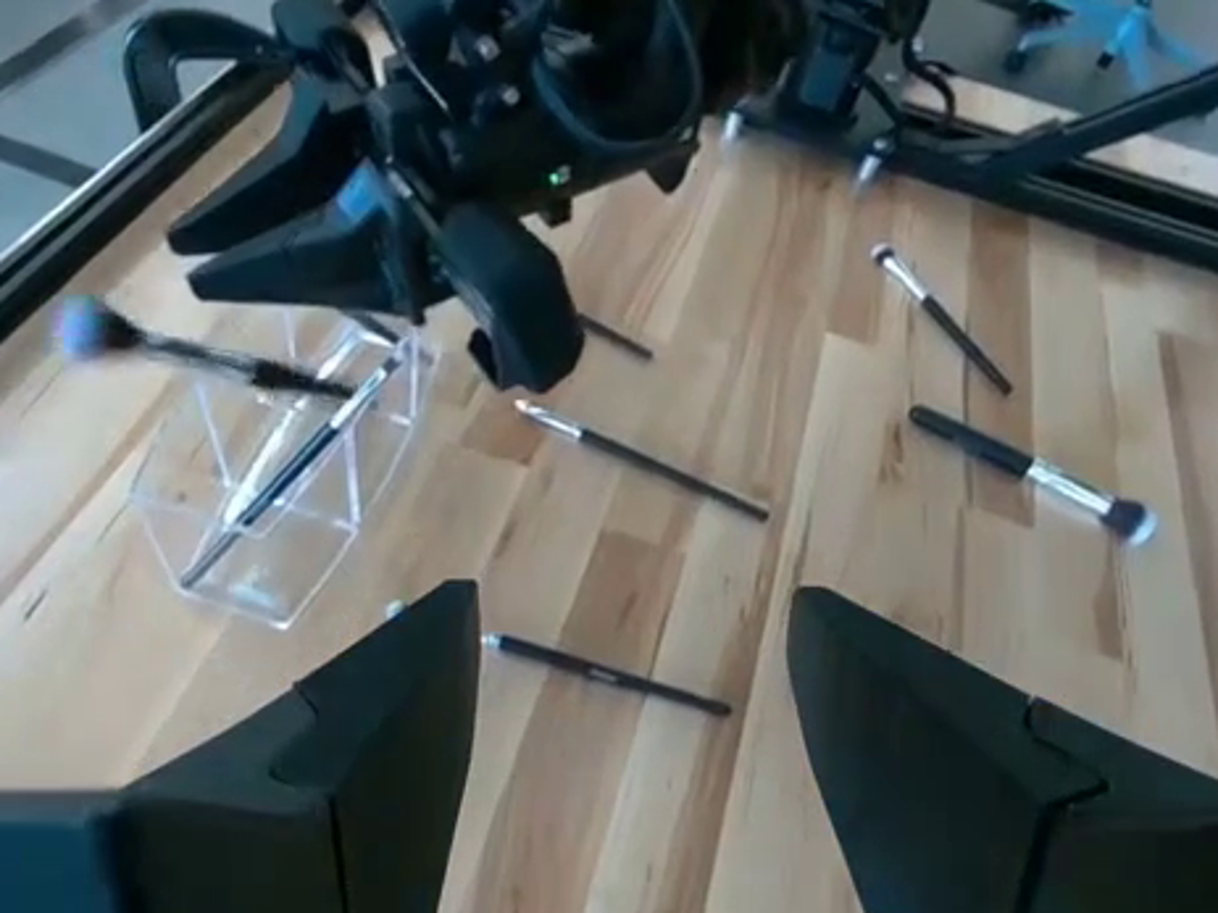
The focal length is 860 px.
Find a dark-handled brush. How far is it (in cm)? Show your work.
Position in the image: (1127, 517)
Edges: (922, 405), (1152, 533)
Apparent size = sqrt((1152 - 922)^2 + (533 - 405)^2) = 263 px
True size ≈ 13.8 cm
Distance from the camera = focal length * true size / apparent size = 860 * 13.8 / 263 = 45.1 cm
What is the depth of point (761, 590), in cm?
41.0
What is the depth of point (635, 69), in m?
0.29
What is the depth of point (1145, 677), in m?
0.41
